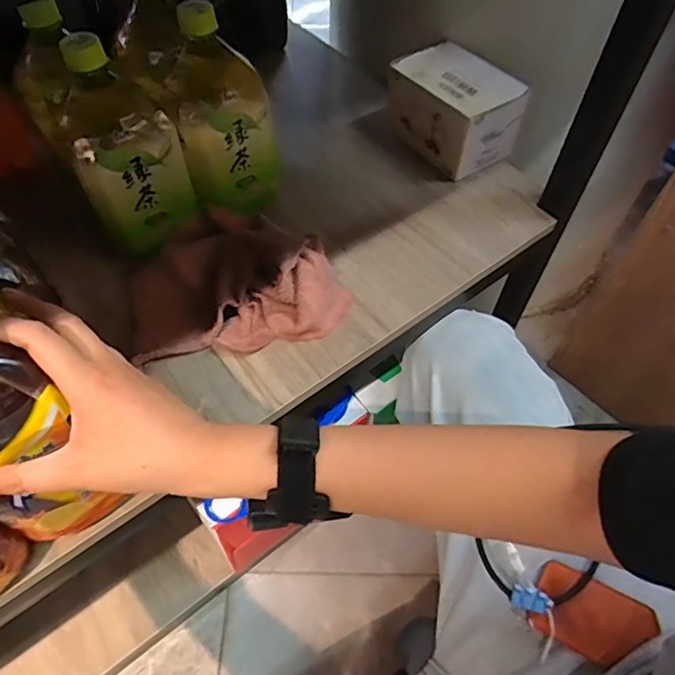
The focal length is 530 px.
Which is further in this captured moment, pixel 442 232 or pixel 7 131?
pixel 7 131

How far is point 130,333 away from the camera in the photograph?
50.6 centimetres

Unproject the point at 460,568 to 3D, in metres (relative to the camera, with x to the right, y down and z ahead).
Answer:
(0.110, 0.208, 0.477)

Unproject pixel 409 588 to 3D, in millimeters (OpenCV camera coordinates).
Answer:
(103, 359, 760)

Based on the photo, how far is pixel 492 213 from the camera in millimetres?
592

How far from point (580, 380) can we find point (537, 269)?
315 mm

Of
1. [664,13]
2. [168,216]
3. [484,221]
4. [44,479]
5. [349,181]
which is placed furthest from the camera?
[349,181]

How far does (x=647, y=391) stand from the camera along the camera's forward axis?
0.819 meters

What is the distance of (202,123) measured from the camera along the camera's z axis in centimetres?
47.3

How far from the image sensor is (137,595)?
0.685 m

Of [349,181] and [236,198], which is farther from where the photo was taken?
[349,181]

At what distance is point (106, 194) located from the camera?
472mm

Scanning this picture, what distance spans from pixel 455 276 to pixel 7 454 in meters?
0.408

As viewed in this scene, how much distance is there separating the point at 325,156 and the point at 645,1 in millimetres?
363

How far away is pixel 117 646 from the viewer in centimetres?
66.3

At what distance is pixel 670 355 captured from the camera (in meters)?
0.749

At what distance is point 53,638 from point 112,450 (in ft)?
1.833

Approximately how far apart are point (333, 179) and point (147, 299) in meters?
0.268

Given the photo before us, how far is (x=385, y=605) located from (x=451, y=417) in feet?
1.261

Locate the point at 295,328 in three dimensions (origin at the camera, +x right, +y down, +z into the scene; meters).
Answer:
(-0.038, -0.008, 0.484)

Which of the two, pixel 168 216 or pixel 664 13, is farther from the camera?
pixel 168 216

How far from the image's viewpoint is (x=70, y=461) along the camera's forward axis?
28.8 centimetres

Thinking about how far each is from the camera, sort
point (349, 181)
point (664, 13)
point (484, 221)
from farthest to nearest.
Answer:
point (349, 181)
point (484, 221)
point (664, 13)
